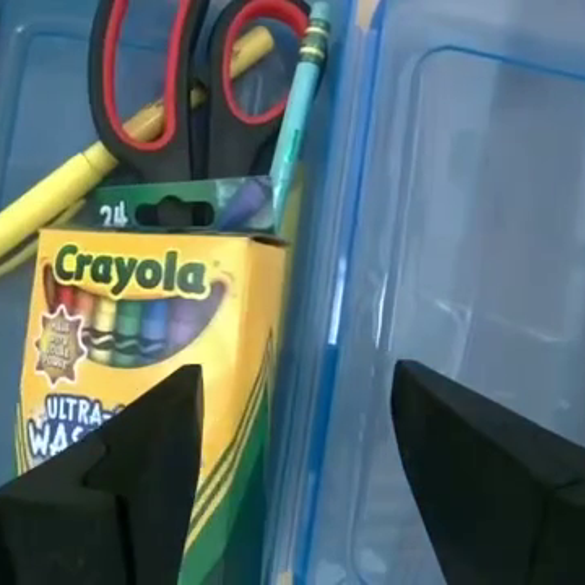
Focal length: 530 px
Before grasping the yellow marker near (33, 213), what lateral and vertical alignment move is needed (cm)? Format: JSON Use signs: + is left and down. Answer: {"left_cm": 7.5, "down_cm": -2.3}
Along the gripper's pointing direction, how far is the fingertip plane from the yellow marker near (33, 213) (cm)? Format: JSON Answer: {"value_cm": 6.1}
